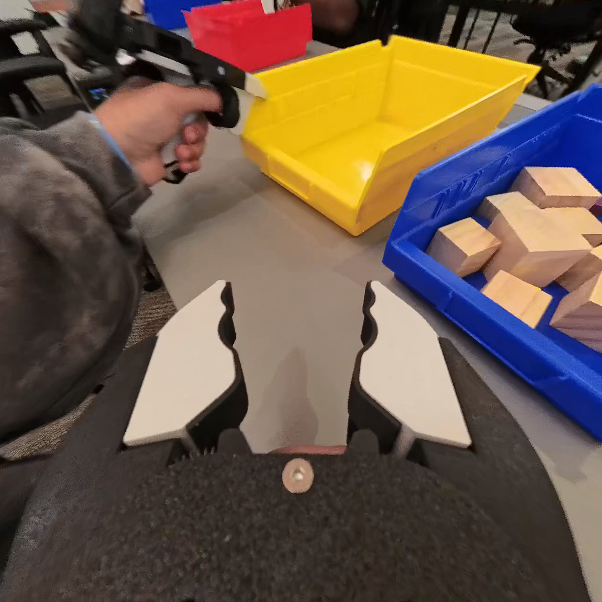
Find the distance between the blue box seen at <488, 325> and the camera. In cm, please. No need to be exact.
17 centimetres

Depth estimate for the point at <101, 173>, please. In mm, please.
217 millimetres

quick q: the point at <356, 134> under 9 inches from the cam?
no

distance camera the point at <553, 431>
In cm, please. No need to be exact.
18 centimetres

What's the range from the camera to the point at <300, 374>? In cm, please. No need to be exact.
20 centimetres

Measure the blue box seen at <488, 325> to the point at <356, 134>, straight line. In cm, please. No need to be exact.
39 centimetres

